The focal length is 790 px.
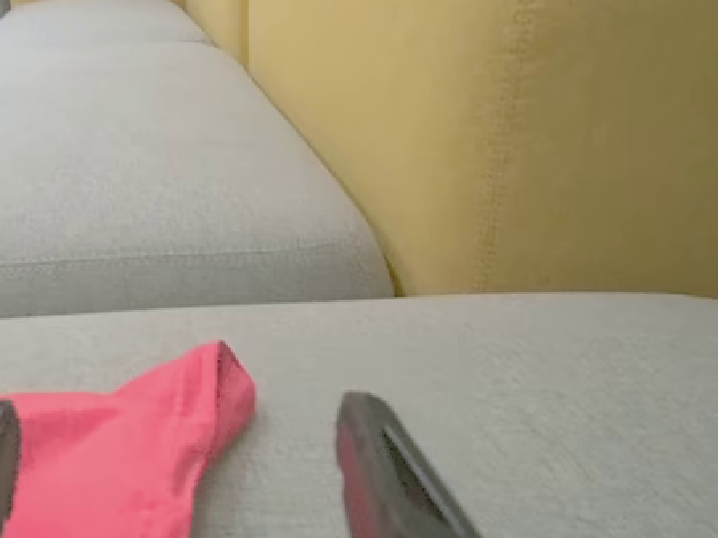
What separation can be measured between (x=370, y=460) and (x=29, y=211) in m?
0.592

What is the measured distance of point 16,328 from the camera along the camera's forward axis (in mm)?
386

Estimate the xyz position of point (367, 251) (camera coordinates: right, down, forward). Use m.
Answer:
(0.004, -0.014, 0.675)

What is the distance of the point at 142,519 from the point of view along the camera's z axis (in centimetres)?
21.5

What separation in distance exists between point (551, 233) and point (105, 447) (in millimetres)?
431

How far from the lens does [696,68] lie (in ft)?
1.928

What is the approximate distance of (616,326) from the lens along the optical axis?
43.9cm

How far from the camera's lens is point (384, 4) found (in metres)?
0.750

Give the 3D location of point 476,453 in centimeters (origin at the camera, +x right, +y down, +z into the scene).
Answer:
(4.2, 6.9, 30.6)

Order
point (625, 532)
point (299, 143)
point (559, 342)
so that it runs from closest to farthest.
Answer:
point (625, 532) < point (559, 342) < point (299, 143)

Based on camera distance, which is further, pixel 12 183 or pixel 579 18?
pixel 12 183

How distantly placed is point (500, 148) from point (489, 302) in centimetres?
16.9

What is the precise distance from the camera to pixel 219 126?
0.867 m

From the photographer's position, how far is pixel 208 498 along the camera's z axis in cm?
25.8

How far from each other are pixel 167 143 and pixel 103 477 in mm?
591

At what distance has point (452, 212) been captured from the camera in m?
0.641

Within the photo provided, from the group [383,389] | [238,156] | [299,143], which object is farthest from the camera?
[299,143]

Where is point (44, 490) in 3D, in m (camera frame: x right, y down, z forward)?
(-0.099, 0.071, 0.234)

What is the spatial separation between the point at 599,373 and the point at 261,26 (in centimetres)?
114.0

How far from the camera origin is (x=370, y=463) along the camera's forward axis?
9.5 cm

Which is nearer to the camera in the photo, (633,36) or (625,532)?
(625,532)

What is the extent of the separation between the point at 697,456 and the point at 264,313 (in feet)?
0.676
